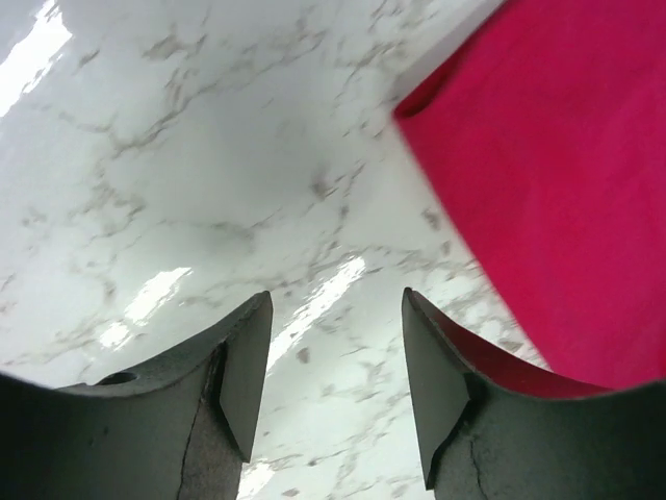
(1) How far is the spot at pixel <648, 102> from me, looking through this camera? (Unit: mm)
Solution: 222
(2) the spot at pixel <57, 71> or the spot at pixel <313, 334> nearer to camera
Solution: spot at pixel <57, 71>
(3) Tell me the distance from the viewpoint to the spot at pixel <75, 139>. (Unit: mm)
Solution: 126
(4) Find the real distance, not the image one, between the spot at pixel <57, 71> and the spot at pixel <313, 334>. (Unit: mm)
Solution: 142
